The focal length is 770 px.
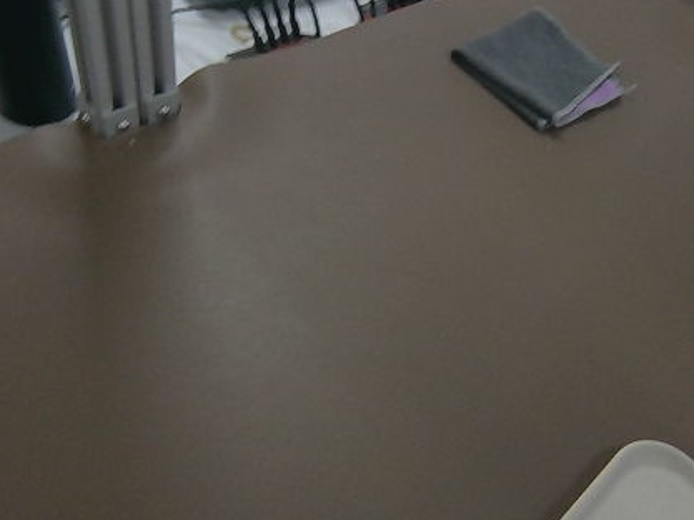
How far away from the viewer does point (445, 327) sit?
19.51 inches

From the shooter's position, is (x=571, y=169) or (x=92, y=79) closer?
(x=92, y=79)

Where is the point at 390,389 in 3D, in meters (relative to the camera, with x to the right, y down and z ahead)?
(0.026, 0.078, 0.469)

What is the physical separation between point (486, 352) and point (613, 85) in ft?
0.902

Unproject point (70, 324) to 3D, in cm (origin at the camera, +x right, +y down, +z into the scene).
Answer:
(-15.7, 3.6, 45.7)

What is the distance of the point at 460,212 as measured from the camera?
0.540 meters

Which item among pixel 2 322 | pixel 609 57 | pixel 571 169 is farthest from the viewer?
pixel 609 57

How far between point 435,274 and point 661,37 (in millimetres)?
338

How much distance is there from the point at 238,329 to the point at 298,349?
38 millimetres

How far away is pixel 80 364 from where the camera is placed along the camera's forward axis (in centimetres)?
44.7

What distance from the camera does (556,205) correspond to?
556 mm

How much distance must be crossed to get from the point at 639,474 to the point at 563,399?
63 mm

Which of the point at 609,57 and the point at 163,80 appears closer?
the point at 163,80

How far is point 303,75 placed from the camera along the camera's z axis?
1.884ft

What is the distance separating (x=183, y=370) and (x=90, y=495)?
80mm

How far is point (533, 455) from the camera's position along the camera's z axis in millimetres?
463

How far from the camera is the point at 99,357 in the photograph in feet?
1.479

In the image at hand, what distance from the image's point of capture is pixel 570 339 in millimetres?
506

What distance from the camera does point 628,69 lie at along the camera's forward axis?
2.094 feet

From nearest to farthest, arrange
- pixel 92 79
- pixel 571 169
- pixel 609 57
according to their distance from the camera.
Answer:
pixel 92 79, pixel 571 169, pixel 609 57

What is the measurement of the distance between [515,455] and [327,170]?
0.226 m

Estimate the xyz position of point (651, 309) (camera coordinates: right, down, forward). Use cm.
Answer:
(21.3, 3.5, 52.8)

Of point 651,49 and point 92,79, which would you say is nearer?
point 92,79
